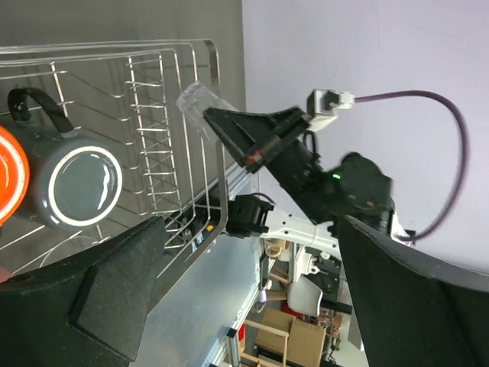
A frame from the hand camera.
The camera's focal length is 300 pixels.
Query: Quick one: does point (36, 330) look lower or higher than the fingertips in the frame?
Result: lower
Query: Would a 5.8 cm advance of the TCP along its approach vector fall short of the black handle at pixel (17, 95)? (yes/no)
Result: yes
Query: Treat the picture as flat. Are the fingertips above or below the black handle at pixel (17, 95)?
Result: below
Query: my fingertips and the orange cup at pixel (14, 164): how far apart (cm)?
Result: 17.4 cm
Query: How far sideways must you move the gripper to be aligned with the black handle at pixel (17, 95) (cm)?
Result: 20.4 cm left
